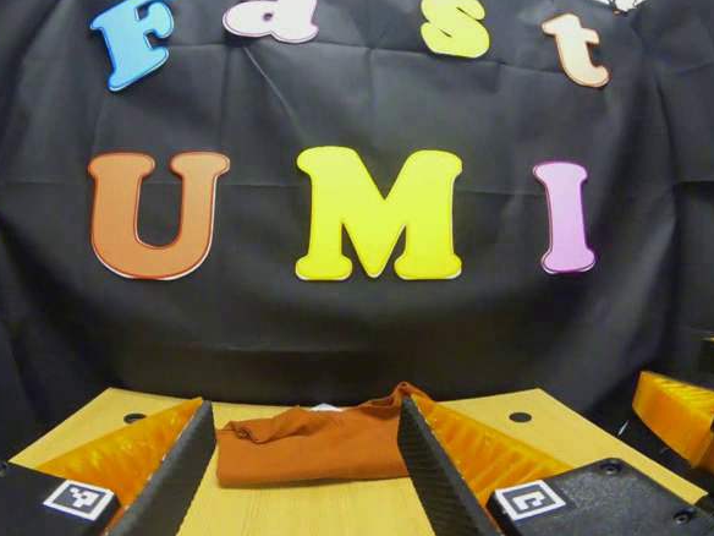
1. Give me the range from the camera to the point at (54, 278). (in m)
Its depth is about 0.741m.
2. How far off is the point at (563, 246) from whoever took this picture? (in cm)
It's roughly 88.8cm from the lens.
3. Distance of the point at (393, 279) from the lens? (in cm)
About 85.0cm from the camera.
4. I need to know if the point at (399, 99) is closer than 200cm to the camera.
Yes.
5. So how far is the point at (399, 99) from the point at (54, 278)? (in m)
I'd say 0.967m.
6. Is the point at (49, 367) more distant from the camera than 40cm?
Yes.
